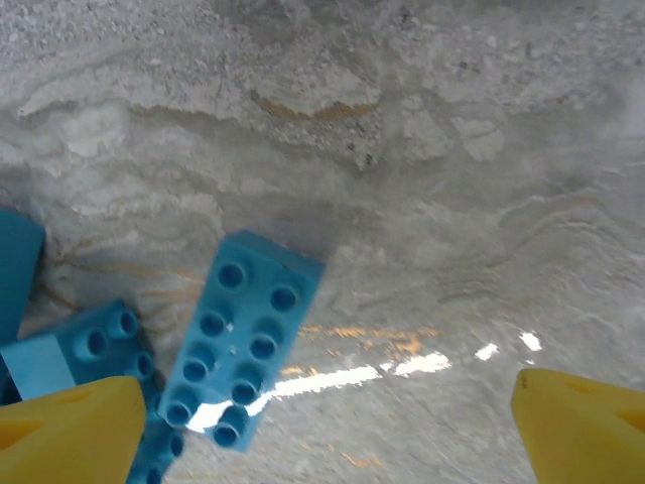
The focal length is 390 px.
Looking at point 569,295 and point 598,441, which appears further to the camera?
point 569,295

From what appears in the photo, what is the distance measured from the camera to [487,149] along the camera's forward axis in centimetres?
12.0

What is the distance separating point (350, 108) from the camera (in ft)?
0.40

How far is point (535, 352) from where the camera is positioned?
0.13m

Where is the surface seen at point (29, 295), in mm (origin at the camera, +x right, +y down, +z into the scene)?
(-109, 20, 144)

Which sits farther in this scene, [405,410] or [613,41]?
[405,410]

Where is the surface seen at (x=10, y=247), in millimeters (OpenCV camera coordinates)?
(-102, 2, 126)

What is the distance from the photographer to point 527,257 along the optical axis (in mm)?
125

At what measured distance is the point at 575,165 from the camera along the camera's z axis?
11.9 centimetres

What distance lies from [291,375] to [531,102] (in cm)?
11.8

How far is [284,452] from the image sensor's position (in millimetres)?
146

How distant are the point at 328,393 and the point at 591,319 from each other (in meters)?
0.09

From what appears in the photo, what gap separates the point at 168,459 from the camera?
138 millimetres

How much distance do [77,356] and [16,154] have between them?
0.246 feet

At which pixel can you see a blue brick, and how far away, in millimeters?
(242, 338), 119 millimeters

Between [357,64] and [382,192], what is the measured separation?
40 mm

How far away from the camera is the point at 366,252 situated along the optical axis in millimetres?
129

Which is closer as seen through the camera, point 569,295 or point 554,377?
point 554,377
